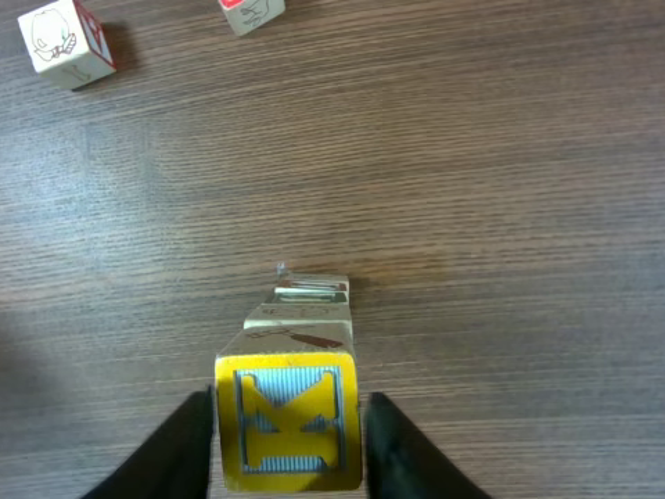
gripper approach offset of the white cube at (61, 28) (centimeters) ... 17.5
Fingers up or down in cam image for the white cube at (61, 28) ... up
TCP lateral offset to the white cube at (61, 28) (centimeters; count right as positive) ... -11.5
